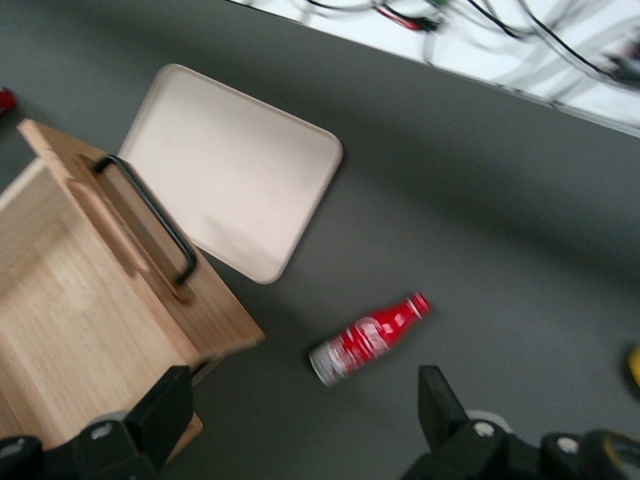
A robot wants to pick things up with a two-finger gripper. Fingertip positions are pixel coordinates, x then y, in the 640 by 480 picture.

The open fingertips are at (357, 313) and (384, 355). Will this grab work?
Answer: Yes

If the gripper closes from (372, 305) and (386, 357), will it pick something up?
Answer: Yes

